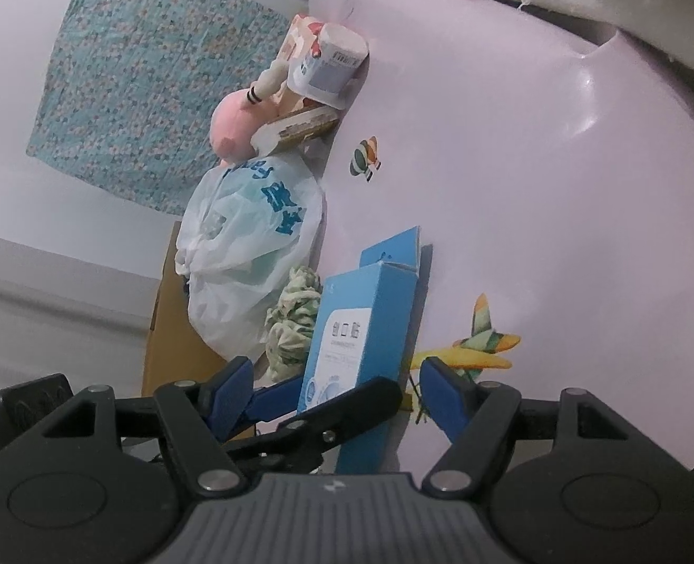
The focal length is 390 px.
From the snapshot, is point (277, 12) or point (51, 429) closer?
point (51, 429)

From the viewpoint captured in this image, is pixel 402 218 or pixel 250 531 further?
pixel 402 218

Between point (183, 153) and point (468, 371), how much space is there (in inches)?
85.35

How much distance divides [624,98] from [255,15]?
1976 mm

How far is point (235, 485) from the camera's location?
2.16 inches

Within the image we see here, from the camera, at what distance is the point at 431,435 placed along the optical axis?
0.160 meters

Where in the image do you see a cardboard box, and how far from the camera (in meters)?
[171,331], 0.425 meters

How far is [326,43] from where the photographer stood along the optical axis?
0.985 ft

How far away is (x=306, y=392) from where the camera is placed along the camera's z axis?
213mm

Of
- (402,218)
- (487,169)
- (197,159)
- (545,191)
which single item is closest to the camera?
(545,191)

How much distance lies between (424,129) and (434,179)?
1.62 inches

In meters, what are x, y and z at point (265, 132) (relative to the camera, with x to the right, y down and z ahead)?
(-0.076, -0.142, 0.349)

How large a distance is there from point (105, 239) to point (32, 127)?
0.834 metres

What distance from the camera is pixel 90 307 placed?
171.8 cm

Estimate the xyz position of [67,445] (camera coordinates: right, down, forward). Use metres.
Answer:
(-0.051, 0.030, 0.055)

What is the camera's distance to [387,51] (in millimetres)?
291

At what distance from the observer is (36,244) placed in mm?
1498

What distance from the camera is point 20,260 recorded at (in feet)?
4.784
